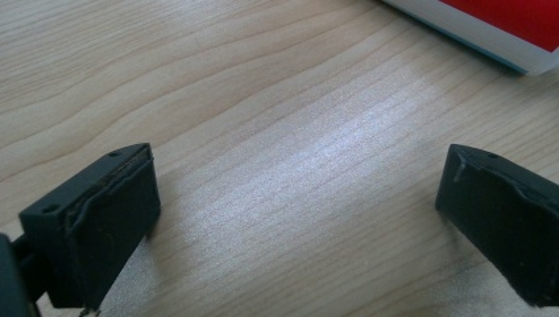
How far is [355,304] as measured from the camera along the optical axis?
8.9 centimetres

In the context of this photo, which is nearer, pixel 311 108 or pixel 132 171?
pixel 132 171

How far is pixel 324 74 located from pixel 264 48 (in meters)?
0.029

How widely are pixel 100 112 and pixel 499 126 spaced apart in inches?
6.18

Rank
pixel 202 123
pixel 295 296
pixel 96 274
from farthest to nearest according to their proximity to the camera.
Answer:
pixel 202 123 → pixel 295 296 → pixel 96 274

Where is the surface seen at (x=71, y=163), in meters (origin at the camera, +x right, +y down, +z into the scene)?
(-0.076, 0.002, 0.104)

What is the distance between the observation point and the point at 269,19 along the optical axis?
13.1 centimetres

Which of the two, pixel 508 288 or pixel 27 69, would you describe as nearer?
pixel 508 288

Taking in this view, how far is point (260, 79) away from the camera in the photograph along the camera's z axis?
11.8 centimetres

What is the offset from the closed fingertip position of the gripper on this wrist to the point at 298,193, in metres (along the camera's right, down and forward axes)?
(-0.003, 0.010, -0.010)

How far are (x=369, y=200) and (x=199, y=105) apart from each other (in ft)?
0.243

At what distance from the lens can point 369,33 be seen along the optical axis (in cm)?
12.9

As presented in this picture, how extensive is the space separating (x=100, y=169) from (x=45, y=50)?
0.302ft

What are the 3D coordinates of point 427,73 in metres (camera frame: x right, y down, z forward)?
(0.063, -0.036, 0.121)

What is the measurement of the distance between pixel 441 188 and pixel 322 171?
0.039 meters

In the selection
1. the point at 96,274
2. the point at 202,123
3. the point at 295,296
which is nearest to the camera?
the point at 96,274

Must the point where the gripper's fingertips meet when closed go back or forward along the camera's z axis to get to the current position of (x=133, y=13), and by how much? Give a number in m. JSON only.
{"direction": "forward", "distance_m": 0.019}

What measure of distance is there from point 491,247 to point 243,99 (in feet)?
0.300

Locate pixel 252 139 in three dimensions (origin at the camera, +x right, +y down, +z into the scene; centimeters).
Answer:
(-1.0, -0.7, 10.8)

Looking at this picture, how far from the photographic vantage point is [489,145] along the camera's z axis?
10.9cm

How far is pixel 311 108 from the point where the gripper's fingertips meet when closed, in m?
0.022

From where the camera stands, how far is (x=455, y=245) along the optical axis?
0.314ft

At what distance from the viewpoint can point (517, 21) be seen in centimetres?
10.0

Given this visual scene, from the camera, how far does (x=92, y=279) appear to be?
0.200ft

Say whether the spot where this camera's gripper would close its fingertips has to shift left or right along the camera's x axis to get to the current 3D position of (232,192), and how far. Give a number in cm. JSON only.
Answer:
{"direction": "left", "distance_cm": 2.6}

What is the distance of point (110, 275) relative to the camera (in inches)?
2.59

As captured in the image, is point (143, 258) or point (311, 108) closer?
point (143, 258)
